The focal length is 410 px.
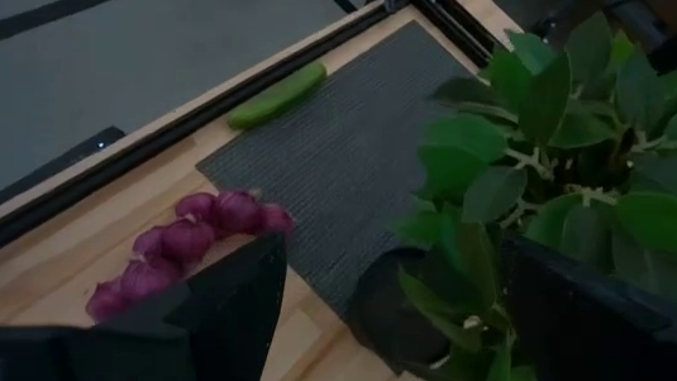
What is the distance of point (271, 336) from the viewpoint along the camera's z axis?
9.5 cm

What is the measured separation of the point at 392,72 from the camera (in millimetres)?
673

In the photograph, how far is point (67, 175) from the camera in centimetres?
46.3

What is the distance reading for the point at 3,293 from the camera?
41.3 centimetres

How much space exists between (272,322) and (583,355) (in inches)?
2.50

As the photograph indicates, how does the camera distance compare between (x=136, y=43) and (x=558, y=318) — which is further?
(x=136, y=43)

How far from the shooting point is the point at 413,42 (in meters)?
0.72

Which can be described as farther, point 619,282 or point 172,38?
point 172,38

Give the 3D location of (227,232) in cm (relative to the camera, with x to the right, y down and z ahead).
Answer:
(-12.2, 4.6, 45.8)

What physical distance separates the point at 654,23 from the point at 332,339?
7.699ft

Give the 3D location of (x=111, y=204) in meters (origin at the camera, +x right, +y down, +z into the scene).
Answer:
(-0.254, 0.015, 0.472)

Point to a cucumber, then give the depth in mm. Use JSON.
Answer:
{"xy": [277, 95], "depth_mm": 563}

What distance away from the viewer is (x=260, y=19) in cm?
177.4

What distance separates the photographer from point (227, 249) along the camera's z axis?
19.24 inches

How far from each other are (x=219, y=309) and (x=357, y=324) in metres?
0.45

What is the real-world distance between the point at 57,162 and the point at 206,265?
0.53 m

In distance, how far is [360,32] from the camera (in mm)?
692

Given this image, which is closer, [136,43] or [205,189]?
[205,189]
